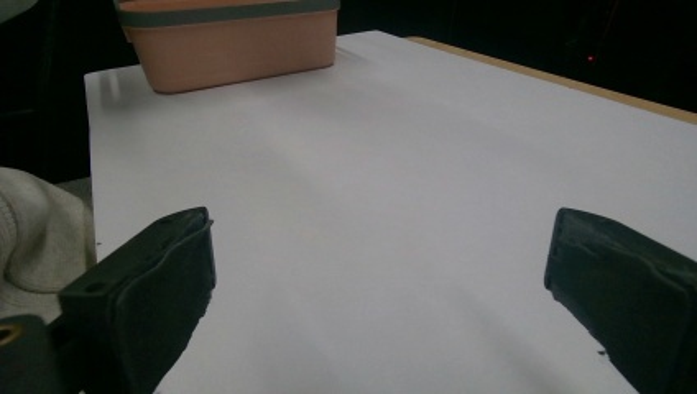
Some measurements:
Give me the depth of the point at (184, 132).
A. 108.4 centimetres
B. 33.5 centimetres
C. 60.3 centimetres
B
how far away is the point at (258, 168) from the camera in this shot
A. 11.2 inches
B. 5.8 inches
A
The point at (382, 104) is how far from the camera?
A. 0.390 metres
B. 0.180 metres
A
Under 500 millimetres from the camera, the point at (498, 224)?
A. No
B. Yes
B
